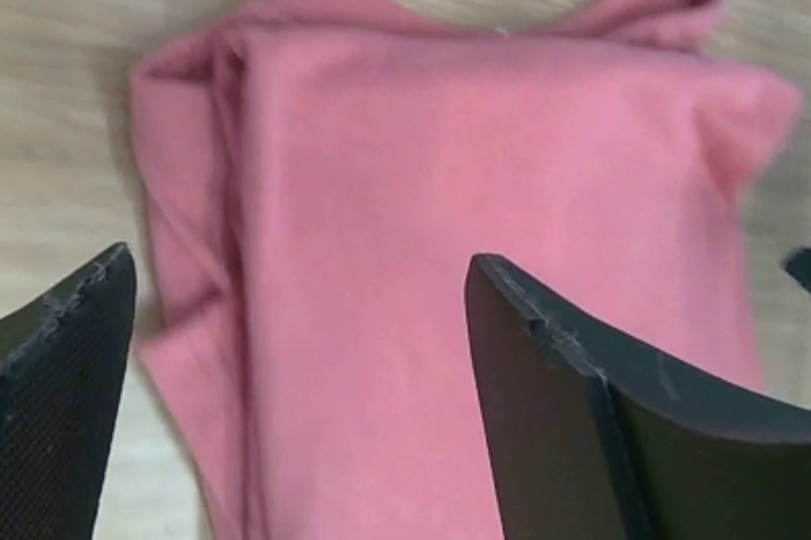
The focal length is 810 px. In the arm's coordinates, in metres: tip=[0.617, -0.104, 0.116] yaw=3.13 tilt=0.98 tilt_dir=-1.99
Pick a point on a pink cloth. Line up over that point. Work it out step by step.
Pink cloth: pixel (338, 144)
Spot straight below the gripper: (141, 229)
Offset right in the image ≈ 0.056 m
Offset up in the image ≈ 0.025 m
Image right, in the arm's axes = (cos(yaw), sin(yaw)) = (cos(3.13), sin(3.13)) = (-1.000, 0.012)
Image up, in the arm's axes = (-sin(yaw), cos(yaw)) = (-0.012, -1.000)
Move = offset right × image right + offset up × image up = 0.056 × (-1.000, 0.012) + 0.025 × (-0.012, -1.000) = (-0.056, -0.024) m
New position = tip + move = (0.617, -0.104) + (-0.056, -0.024) = (0.561, -0.128) m
Length of the move = √((-0.056)² + (-0.024)²) = 0.061 m
Lined up already (within 0.02 m)? 0.061 ≥ 0.02, so no
